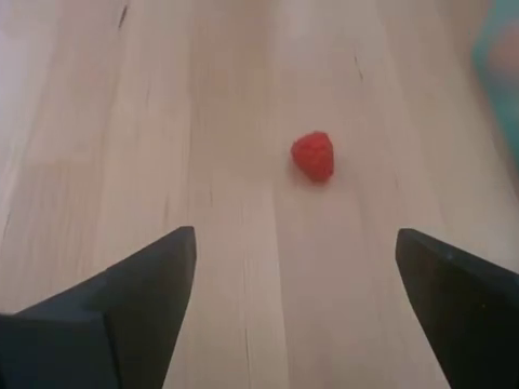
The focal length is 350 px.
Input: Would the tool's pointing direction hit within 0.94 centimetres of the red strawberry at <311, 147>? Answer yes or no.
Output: no
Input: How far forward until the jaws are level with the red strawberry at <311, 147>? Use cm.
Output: ~9.1 centimetres
